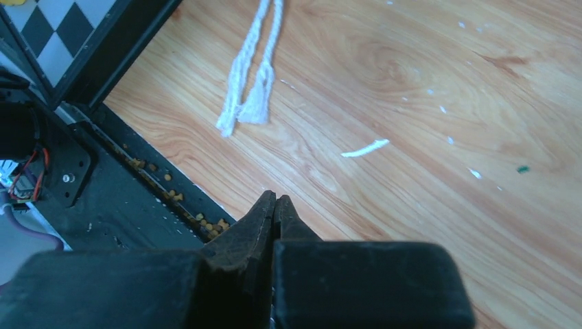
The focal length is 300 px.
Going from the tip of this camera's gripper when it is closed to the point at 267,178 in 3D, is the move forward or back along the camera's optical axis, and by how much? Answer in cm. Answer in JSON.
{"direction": "forward", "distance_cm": 8.9}

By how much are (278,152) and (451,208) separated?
0.419 feet

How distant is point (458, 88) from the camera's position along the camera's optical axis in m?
0.19

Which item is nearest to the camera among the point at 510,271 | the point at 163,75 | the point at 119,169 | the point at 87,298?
the point at 87,298

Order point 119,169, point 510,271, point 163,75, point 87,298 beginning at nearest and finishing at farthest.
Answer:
1. point 87,298
2. point 510,271
3. point 163,75
4. point 119,169

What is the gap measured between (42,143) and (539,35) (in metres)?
0.44

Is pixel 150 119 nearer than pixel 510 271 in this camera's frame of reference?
No

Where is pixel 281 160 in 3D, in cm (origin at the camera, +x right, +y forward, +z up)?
(-0.5, 23.3, 0.2)

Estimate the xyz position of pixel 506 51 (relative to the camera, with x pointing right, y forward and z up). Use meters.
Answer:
(0.134, 0.179, 0.069)

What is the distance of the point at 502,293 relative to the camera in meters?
0.18

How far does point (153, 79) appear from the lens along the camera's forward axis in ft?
0.90

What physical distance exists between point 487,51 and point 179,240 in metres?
0.28

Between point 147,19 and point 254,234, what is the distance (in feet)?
0.82

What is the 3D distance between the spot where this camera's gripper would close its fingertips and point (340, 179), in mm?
82

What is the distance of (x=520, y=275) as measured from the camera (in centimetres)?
18.1

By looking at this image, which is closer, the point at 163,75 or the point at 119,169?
the point at 163,75

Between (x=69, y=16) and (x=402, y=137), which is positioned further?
(x=69, y=16)

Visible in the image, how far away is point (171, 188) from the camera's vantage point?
0.30m

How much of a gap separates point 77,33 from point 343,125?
0.24 meters

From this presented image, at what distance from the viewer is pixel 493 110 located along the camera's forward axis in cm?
18.3

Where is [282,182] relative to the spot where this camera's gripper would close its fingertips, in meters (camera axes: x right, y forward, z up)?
(0.002, 0.084, 0.002)

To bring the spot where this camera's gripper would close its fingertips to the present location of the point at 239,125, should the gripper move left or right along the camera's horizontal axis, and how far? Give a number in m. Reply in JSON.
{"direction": "left", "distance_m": 0.034}

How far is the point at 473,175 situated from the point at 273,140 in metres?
0.14

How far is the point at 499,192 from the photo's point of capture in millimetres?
183

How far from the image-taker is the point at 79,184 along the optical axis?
0.30 meters

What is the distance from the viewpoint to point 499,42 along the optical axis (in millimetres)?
180

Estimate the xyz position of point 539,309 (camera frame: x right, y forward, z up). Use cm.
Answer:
(15.3, 17.8, -9.0)
